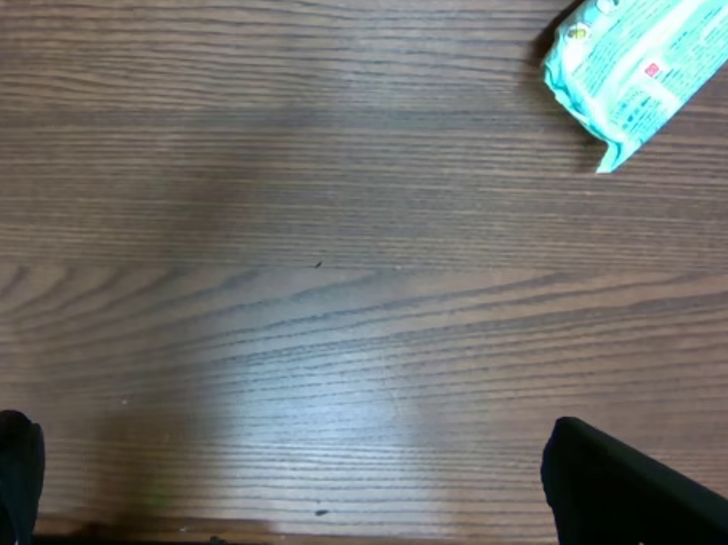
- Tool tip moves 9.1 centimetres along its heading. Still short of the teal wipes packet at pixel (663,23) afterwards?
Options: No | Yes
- Yes
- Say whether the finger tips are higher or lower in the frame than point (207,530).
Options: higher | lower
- higher
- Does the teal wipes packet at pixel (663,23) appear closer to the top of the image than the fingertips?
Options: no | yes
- yes
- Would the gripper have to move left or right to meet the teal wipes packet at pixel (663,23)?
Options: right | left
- right
